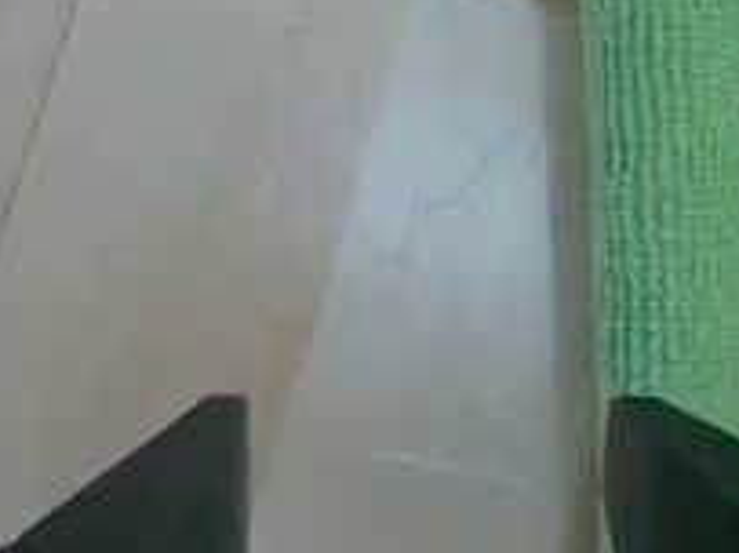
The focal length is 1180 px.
Relative to the camera, the surface at (x=424, y=525) sits at a depth of 16.6 centimeters.
In the real scene, the surface at (x=81, y=471) and the surface at (x=668, y=489) are separated by 8.9 centimeters, point to point.
Comparing the surface at (x=555, y=191) with the surface at (x=668, y=489), the nearer to the camera is the surface at (x=668, y=489).
The distance from the camera to the surface at (x=169, y=220) is 15.8 centimeters.
The surface at (x=176, y=216) is at a depth of 15.9 centimeters.
The z-distance from the camera to the surface at (x=81, y=471) is 15.6 centimeters.
